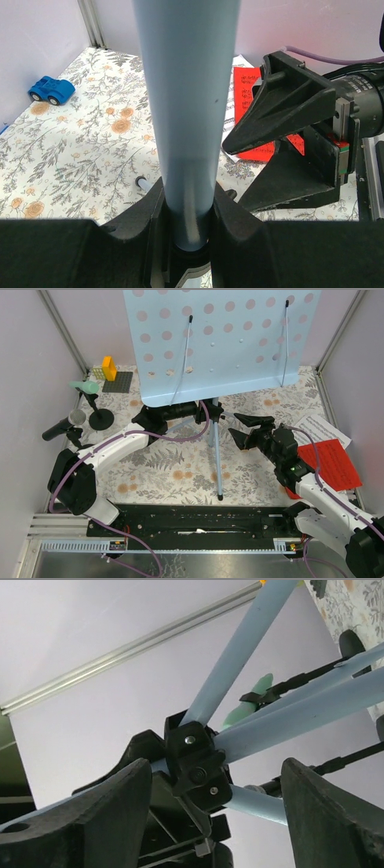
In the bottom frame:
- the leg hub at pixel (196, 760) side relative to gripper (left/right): left
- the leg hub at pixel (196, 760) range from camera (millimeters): 190
